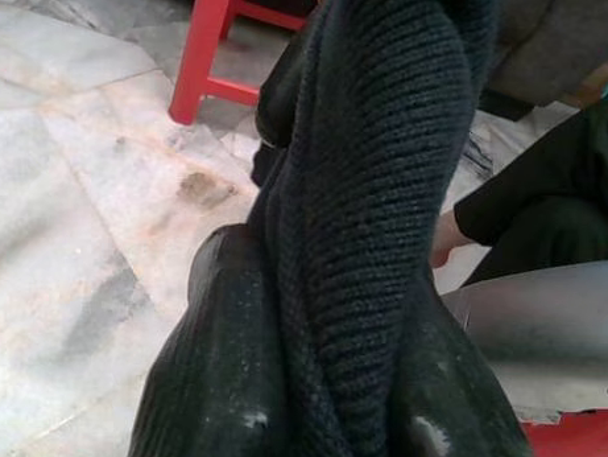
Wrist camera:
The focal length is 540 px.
Say the depth of the point at (300, 299). Roughly is fine.
Answer:
About 0.06m from the camera.
Which is farther from the spot the photo was taken from, the knit cloth at pixel (365, 229) or the point at (112, 45)?
Answer:
The point at (112, 45) is further away.
Answer this for the image: the point at (170, 115) closer to the camera than the point at (157, 260)?
Answer:
no
